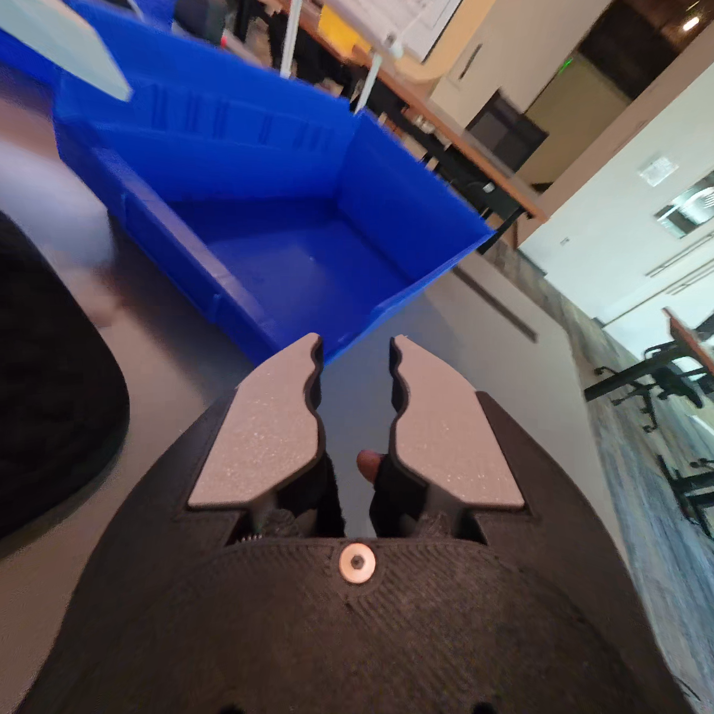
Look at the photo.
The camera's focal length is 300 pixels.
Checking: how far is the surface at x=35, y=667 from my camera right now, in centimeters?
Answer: The surface at x=35, y=667 sits about 9.4 centimeters away.
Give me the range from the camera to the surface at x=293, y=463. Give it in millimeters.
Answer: The surface at x=293, y=463 sits about 71 millimeters away.
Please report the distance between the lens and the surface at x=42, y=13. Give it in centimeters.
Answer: Somewhere near 11.5 centimeters.
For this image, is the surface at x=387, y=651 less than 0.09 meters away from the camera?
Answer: yes
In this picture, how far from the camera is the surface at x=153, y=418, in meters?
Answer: 0.151 meters, roughly.
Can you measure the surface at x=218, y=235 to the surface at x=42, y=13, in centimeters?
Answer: Looks like 13.9 centimeters.
